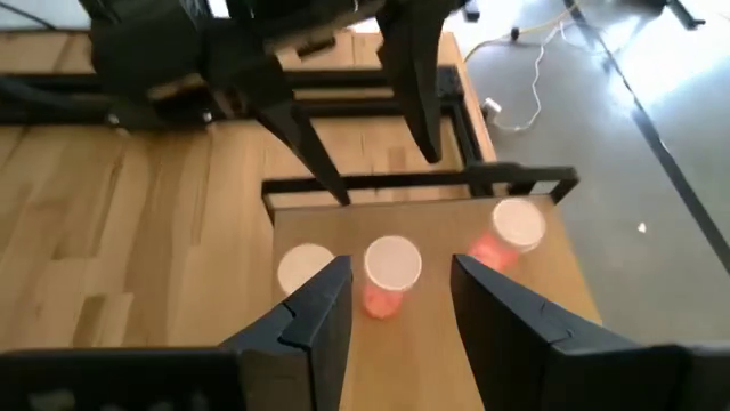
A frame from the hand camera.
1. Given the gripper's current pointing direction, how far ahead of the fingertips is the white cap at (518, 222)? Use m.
0.074 metres
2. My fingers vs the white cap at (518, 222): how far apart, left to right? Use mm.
Right by 62 millimetres
